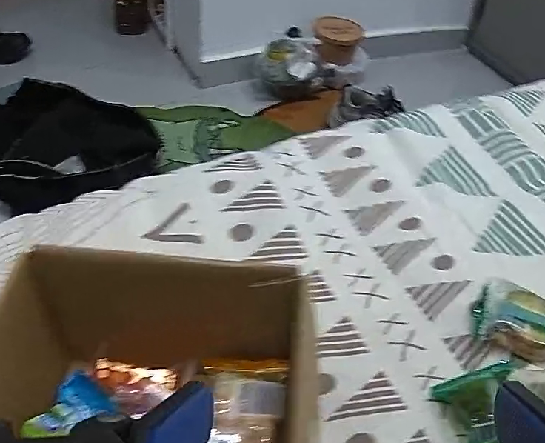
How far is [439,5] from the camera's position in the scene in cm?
158.2

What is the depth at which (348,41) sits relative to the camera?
1345 mm

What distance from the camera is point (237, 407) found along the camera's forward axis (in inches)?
10.94

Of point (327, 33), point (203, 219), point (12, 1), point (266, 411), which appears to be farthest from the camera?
point (12, 1)

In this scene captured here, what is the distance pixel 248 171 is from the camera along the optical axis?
0.452 m

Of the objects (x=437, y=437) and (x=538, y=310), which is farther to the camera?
(x=538, y=310)

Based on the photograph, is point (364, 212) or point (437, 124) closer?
point (364, 212)

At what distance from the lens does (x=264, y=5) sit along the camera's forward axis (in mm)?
1372

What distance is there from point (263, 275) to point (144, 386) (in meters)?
0.096

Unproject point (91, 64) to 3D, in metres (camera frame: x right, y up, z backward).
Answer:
(-0.547, 0.464, -1.537)

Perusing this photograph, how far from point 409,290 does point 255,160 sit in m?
0.177

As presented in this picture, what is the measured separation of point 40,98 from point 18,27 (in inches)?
40.34

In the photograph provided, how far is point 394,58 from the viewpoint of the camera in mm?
1619

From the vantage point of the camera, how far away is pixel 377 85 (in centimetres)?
149.4

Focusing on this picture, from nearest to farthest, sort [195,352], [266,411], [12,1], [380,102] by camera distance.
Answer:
[266,411], [195,352], [380,102], [12,1]

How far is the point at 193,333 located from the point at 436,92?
1.375 m

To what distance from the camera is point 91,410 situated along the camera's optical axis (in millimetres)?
268

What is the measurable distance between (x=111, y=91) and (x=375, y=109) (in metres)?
0.719

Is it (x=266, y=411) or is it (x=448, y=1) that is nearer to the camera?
(x=266, y=411)

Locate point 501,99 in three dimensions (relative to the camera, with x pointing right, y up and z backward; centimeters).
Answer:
(24.7, 13.8, -55.8)

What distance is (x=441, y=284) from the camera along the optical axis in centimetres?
36.9

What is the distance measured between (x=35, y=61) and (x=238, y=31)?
0.679 m

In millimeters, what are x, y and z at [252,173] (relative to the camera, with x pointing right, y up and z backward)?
(-17, 39, -449)
